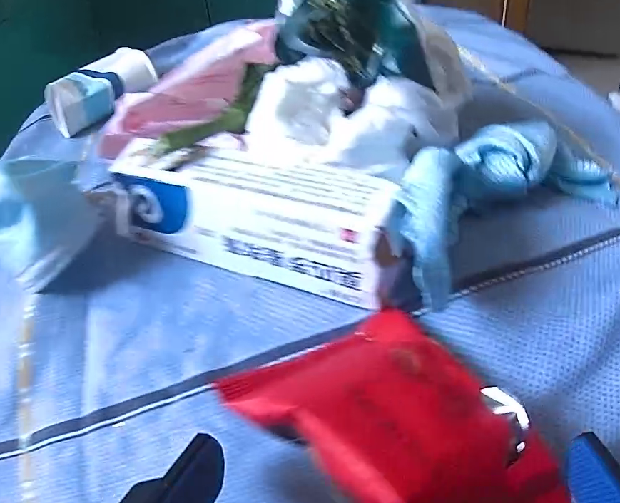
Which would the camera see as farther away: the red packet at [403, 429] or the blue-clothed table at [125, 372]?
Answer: the blue-clothed table
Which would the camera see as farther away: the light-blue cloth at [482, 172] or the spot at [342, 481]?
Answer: the light-blue cloth at [482, 172]
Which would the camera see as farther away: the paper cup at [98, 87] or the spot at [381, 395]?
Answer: the paper cup at [98, 87]
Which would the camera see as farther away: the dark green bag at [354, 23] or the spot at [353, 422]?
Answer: the dark green bag at [354, 23]
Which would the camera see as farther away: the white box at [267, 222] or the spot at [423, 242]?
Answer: the white box at [267, 222]
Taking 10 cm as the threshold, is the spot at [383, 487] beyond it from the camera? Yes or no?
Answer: no
